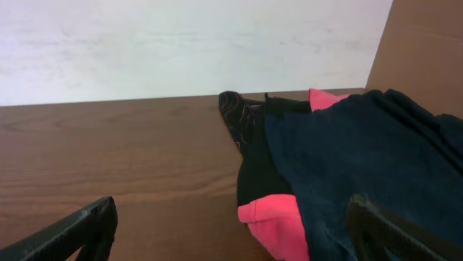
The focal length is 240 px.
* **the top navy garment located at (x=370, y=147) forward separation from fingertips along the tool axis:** 24.7 centimeters.
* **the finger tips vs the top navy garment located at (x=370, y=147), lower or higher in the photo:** Lower.
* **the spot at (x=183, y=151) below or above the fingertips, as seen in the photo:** Above.
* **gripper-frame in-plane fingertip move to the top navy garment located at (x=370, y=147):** 21.7 centimeters to the right / 10.4 centimeters down.
